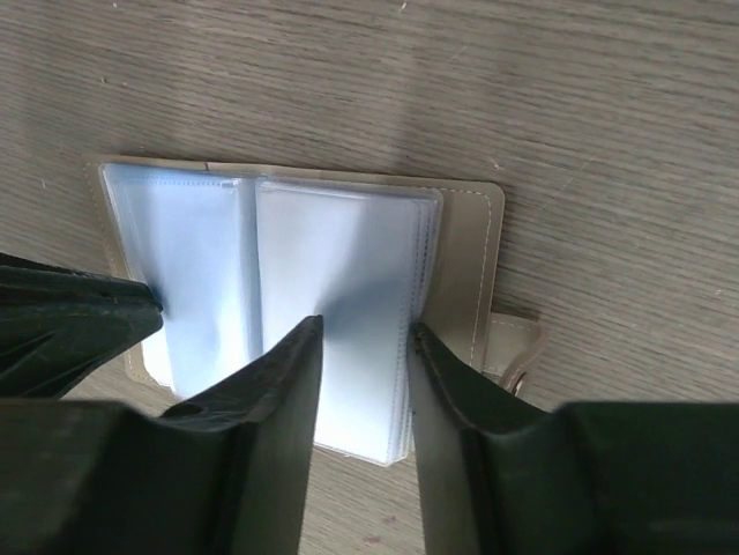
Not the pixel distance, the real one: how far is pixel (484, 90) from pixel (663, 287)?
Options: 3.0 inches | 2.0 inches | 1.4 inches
3.0 inches
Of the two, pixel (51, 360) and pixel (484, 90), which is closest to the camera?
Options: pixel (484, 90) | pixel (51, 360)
pixel (484, 90)
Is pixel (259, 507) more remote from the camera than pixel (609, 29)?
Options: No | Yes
No
